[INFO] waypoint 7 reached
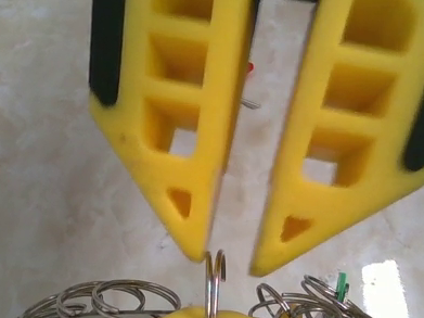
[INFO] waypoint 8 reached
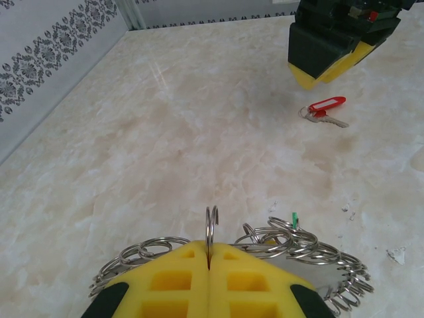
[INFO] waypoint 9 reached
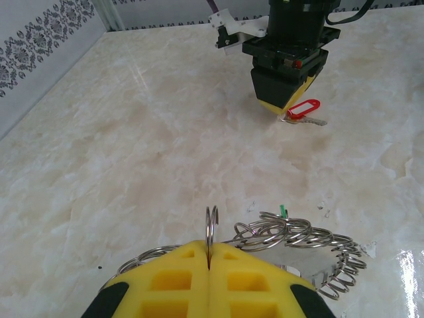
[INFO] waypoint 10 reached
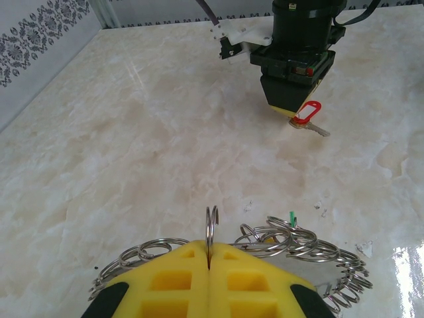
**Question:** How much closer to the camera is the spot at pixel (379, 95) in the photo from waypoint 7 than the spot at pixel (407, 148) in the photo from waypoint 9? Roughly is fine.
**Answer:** 21 cm

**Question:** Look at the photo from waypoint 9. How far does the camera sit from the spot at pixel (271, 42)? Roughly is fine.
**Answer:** 27 cm

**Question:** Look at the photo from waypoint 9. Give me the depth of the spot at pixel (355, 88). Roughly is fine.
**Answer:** 36 cm

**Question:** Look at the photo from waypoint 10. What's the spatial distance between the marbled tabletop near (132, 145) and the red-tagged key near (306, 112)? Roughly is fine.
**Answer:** 25 cm

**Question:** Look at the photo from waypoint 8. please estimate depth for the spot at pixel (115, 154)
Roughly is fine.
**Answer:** 41 cm

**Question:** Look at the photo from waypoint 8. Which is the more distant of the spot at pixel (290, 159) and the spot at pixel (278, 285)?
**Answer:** the spot at pixel (290, 159)

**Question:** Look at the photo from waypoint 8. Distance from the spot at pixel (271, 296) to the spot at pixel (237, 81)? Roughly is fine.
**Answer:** 42 cm

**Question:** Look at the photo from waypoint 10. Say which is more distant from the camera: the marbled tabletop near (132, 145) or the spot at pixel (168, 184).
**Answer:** the marbled tabletop near (132, 145)

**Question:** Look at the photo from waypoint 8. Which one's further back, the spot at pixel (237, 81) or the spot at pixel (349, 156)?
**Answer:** the spot at pixel (237, 81)

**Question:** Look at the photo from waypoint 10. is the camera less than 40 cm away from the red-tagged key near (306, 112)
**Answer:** yep

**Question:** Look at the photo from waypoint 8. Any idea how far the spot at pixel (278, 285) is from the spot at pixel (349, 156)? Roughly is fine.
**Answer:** 28 cm

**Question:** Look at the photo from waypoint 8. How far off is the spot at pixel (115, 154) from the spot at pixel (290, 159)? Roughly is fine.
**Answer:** 26 cm

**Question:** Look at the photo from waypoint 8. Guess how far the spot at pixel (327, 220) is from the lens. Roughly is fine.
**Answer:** 26 cm

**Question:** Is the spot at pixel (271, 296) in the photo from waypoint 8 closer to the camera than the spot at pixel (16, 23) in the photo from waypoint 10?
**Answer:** yep

